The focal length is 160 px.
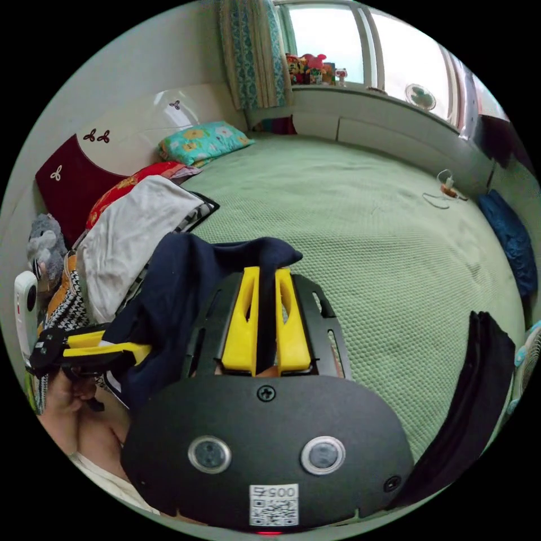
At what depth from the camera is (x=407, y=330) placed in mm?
169

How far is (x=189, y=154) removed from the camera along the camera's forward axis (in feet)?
1.954

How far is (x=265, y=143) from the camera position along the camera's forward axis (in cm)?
82.8

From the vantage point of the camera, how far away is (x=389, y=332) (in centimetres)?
17.6

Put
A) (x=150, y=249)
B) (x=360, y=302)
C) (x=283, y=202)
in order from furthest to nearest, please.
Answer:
(x=283, y=202)
(x=150, y=249)
(x=360, y=302)

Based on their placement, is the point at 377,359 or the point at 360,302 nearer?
the point at 377,359

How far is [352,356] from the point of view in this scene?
17.0 centimetres

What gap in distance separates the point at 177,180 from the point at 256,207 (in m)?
0.501

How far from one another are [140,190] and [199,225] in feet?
0.715

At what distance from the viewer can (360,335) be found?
0.597ft

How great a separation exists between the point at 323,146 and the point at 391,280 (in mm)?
958

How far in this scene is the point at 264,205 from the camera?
1.189ft

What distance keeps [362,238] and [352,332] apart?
18.6 cm

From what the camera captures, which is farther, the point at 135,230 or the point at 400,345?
the point at 135,230

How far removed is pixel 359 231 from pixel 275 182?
296 millimetres

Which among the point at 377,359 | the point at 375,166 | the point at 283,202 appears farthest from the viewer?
the point at 375,166

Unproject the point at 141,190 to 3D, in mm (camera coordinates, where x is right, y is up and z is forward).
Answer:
(-356, 224, 302)

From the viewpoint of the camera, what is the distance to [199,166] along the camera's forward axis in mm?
660

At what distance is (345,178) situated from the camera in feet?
1.490

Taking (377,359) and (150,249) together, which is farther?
(150,249)

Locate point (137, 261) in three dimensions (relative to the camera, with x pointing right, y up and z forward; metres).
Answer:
(-0.283, 0.026, 0.257)

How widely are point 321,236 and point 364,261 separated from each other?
0.302ft

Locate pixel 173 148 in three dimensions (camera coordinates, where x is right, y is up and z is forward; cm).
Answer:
(-52.4, 66.3, 57.9)
